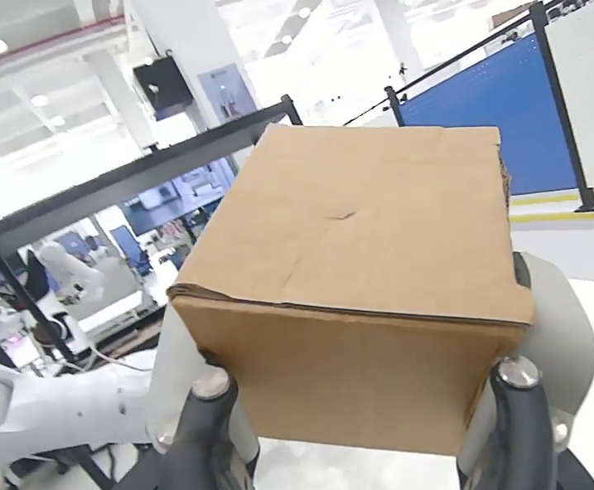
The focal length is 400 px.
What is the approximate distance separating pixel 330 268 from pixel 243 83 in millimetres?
3192

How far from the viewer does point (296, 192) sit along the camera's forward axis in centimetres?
11.6

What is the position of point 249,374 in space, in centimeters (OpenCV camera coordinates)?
(-1.3, 3.4, 10.5)

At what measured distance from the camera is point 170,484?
73 millimetres

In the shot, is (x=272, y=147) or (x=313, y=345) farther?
(x=272, y=147)

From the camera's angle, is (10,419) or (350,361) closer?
(350,361)

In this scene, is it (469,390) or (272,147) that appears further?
(272,147)

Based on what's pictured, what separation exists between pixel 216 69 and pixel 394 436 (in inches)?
127.42

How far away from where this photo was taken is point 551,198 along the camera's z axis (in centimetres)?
231.1

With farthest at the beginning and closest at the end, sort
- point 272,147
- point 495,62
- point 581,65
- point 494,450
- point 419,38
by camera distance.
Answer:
point 419,38
point 495,62
point 581,65
point 272,147
point 494,450

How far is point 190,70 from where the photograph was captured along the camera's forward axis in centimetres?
297.8

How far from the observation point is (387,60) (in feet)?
18.88

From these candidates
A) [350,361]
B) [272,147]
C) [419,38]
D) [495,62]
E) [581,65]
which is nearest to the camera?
[350,361]

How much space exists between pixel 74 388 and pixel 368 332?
0.46m

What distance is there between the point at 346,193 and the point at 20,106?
5865mm

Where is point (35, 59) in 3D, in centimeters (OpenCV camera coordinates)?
(-268.9, -187.7, 456.5)

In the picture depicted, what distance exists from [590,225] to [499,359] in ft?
8.13

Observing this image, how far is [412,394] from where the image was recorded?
97mm

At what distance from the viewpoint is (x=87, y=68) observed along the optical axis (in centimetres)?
483.1

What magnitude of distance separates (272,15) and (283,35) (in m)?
0.34

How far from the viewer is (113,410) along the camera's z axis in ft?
1.43

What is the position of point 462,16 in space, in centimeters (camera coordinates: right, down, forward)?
(239.8, -337.8, 574.9)

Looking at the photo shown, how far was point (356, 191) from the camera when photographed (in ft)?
0.37
